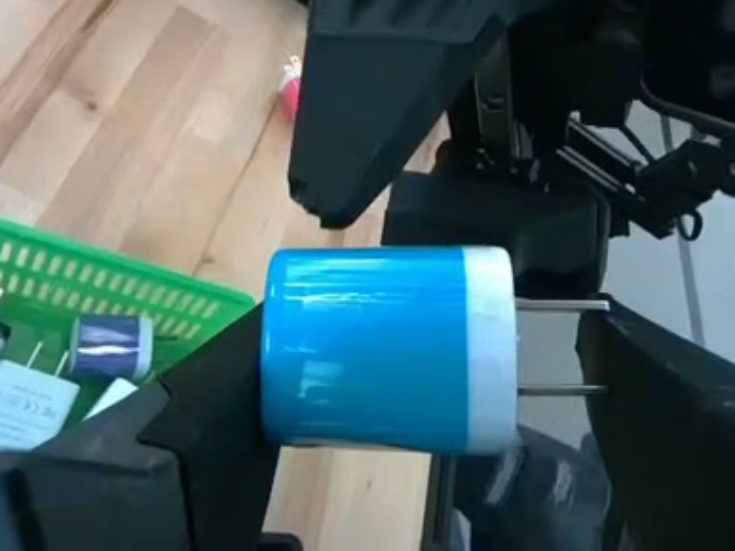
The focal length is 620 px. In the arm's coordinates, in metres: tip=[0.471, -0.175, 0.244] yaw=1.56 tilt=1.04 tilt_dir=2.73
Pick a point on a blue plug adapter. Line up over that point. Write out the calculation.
Blue plug adapter: pixel (384, 344)
Where the gripper would land: (104, 500)
Gap right in the picture ≈ -0.023 m (measured parallel to the ground, though from here the point appears right of the landing spot)
Gap up in the picture ≈ -0.014 m (measured parallel to the ground, though from here the point appears above the landing spot)
Picture right, in the arm's axes = (cos(yaw), sin(yaw)) = (cos(1.56), sin(1.56)) = (0.011, 1.000)
Picture up, in the arm's axes = (-sin(yaw), cos(yaw)) = (-1.000, 0.011)
Move = gap right × picture right + gap up × picture up = -0.023 × (0.011, 1.000) + (-0.014) × (-1.000, 0.011) = (0.014, -0.023) m
New position = tip + move = (0.471, -0.175) + (0.014, -0.023) = (0.485, -0.198) m
Length of the move = √(0.014² + (-0.023)²) = 0.027 m
Lined up before moving (within 0.02 m)? 0.027 ≥ 0.02, so no
